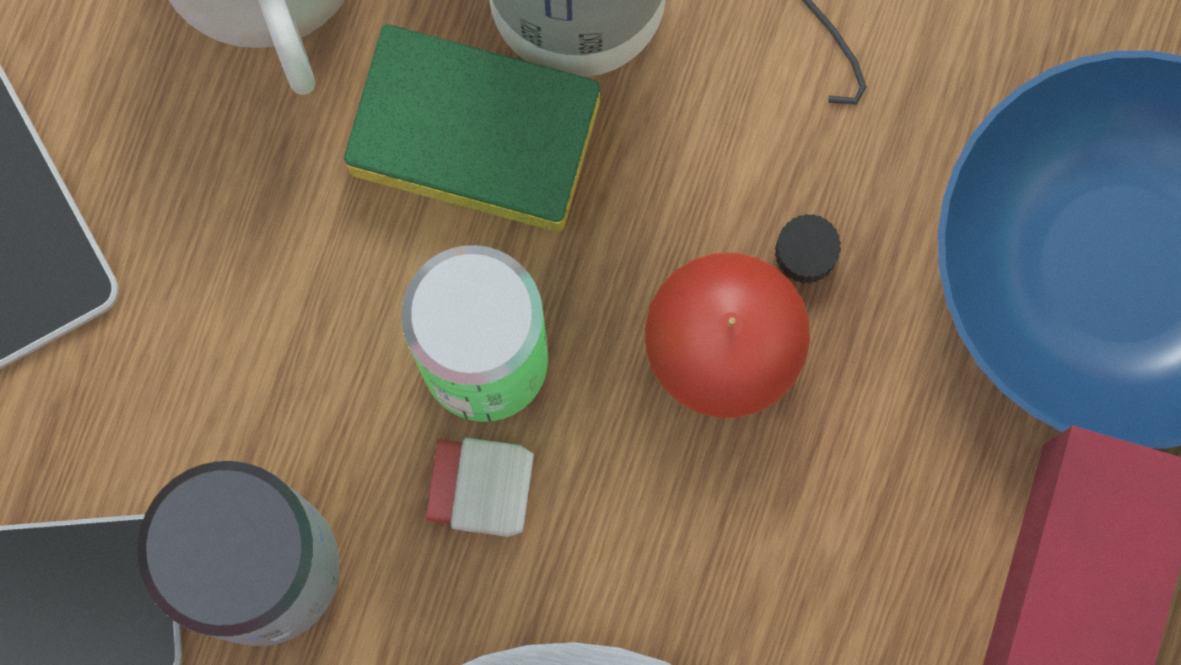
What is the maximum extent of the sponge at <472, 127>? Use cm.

10

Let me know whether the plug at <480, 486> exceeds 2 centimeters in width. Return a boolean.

true

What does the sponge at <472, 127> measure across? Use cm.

6

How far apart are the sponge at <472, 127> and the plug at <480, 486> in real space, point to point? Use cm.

15

